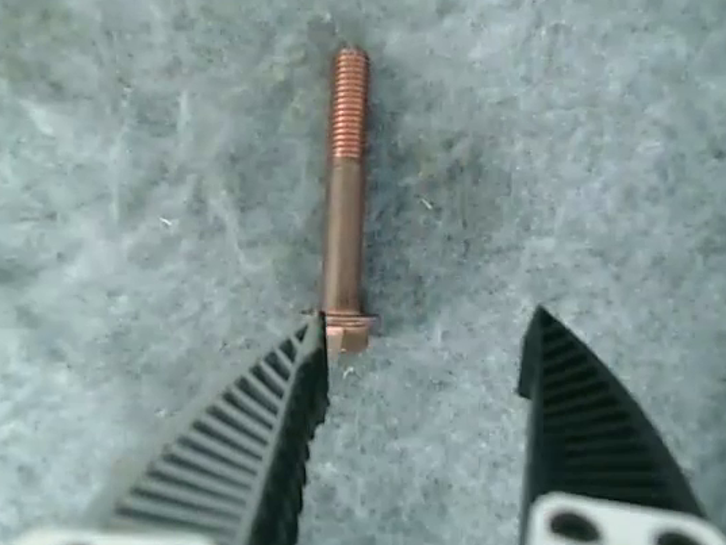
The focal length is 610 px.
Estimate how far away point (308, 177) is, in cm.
14.9
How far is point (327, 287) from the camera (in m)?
0.141
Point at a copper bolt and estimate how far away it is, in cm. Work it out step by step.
Position in the image: (344, 195)
Endpoints: (343, 48), (347, 350)
Size in the image = sqrt((347 - 343)**2 + (350 - 48)**2) = 302 px
Real size ~ 6.9 cm
Depth = focal length * real size / size in the image = 610 * 6.9 / 302 = 13.9 cm
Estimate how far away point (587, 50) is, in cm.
14.3
